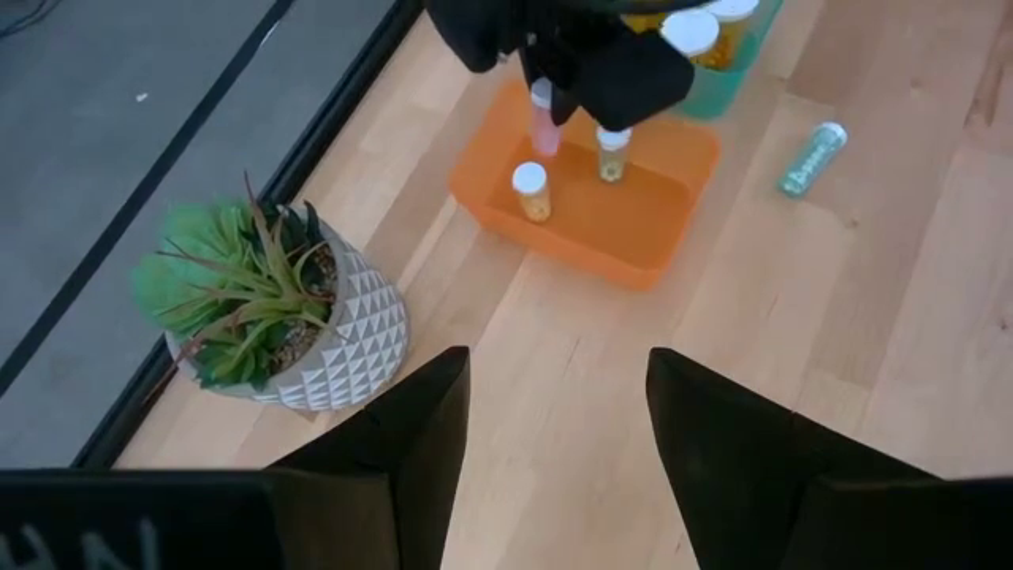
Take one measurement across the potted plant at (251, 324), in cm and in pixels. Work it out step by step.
Real span ≈ 12.3 cm
Edge pixels: (198, 378), (340, 236)
Span in the image = √((340 − 198)² + (378 − 236)²) = 201 px
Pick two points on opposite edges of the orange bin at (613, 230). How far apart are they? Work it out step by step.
Real span ≈ 19.3 cm
Edge pixels: (477, 134), (688, 216)
Span in the image = √((688 − 477)² + (216 − 134)²) = 226 px
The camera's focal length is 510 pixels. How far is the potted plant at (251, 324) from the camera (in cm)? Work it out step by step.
Depth = focal length × real span / span in the image = 510 × 12.3 / 201 = 31.2 cm
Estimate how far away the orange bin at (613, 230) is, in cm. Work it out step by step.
Depth = focal length × real span / span in the image = 510 × 19.3 / 226 = 43.6 cm
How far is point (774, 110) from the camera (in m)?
0.460
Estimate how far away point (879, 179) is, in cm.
42.3
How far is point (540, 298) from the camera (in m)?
0.436
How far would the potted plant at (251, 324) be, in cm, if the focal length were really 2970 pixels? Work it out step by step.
Depth = focal length × real span / span in the image = 2970 × 12.3 / 201 = 181.7 cm
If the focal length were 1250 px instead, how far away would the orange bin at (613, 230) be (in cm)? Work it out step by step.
Depth = focal length × real span / span in the image = 1250 × 19.3 / 226 = 106.7 cm
